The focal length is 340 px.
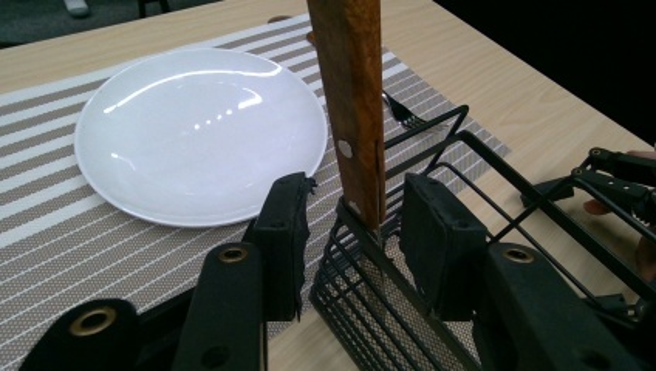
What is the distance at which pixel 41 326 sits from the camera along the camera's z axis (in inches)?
7.81

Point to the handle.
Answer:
(351, 93)

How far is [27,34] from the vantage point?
1.255 m

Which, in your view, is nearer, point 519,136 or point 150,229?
point 150,229

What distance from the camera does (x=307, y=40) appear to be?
1.324 feet

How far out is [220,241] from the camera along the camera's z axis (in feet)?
0.801

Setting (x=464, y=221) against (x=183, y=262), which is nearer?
(x=464, y=221)

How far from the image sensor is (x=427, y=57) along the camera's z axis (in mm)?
420

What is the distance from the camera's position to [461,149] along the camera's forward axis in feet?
1.102

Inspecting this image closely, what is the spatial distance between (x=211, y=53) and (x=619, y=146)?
17.91 inches

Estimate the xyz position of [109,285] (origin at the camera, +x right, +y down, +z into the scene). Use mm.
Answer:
(-142, 65, 217)

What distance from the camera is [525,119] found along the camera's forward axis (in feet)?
1.239

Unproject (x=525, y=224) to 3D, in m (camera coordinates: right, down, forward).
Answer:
(0.174, 0.035, 0.296)

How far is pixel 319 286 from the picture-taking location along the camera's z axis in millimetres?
209

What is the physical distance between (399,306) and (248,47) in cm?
31.5

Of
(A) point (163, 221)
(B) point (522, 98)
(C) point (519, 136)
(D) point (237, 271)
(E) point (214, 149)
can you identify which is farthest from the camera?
(B) point (522, 98)

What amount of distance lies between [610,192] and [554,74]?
1.330ft

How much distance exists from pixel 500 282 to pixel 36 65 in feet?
1.379
